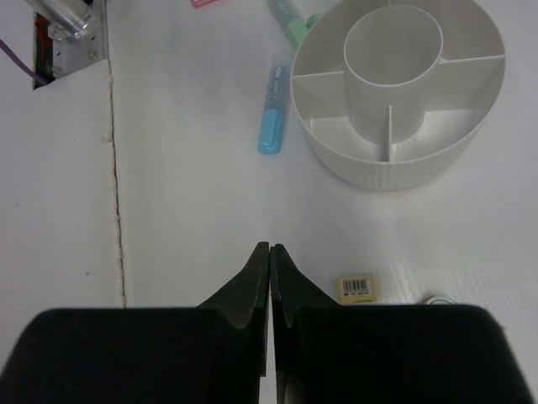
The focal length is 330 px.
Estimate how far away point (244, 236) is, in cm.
33.7
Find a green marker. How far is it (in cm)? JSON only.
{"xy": [284, 12], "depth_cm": 38.9}
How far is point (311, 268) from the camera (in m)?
0.310
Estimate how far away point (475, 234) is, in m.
0.280
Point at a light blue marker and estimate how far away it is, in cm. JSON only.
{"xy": [273, 119], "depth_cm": 34.3}
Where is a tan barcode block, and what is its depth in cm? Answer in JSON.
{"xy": [356, 289], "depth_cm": 28.5}
